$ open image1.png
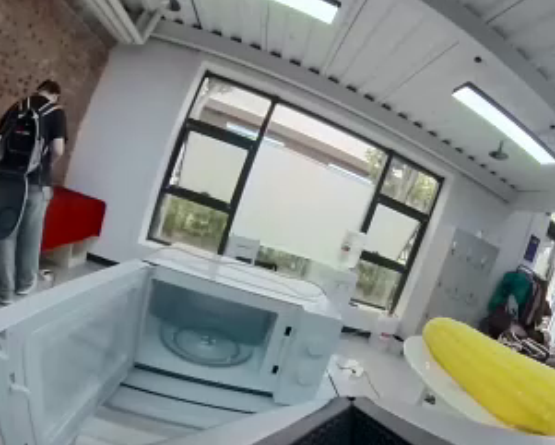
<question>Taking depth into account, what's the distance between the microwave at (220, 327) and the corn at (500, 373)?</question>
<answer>0.77 m</answer>
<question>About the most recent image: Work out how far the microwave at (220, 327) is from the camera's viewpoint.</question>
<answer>0.80 m</answer>
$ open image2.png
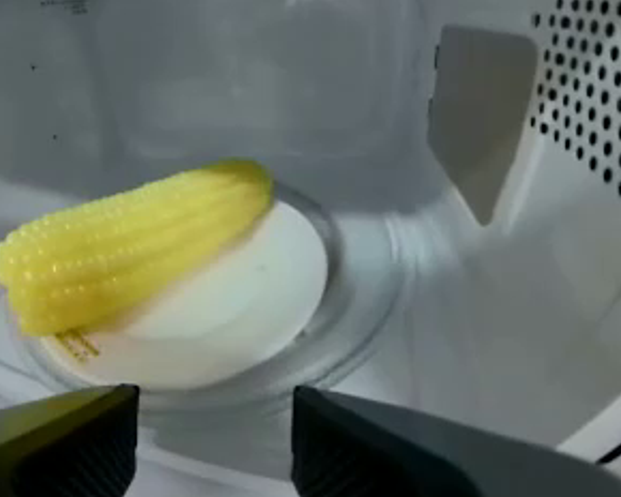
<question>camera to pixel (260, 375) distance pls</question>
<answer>0.14 m</answer>
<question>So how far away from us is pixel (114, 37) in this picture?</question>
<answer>0.23 m</answer>
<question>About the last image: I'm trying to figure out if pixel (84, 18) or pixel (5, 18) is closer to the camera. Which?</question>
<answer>pixel (5, 18)</answer>
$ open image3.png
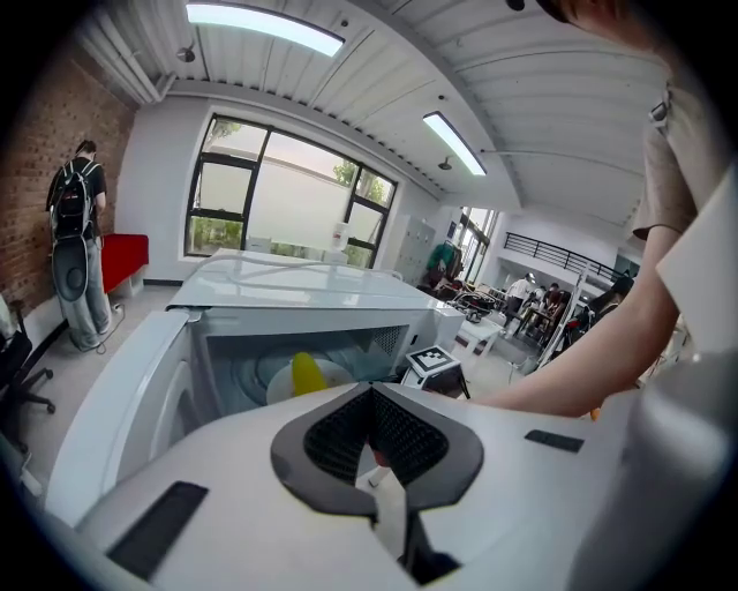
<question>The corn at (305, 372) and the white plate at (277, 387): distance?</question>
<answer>0.08 m</answer>
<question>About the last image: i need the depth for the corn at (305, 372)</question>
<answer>0.27 m</answer>
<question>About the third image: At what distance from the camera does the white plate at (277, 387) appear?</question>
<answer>0.28 m</answer>
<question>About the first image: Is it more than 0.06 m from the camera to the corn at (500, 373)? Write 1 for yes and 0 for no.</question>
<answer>1</answer>
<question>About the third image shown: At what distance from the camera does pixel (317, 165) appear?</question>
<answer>2.50 m</answer>
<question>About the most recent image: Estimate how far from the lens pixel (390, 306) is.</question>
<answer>0.25 m</answer>
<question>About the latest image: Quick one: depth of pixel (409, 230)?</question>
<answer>3.24 m</answer>
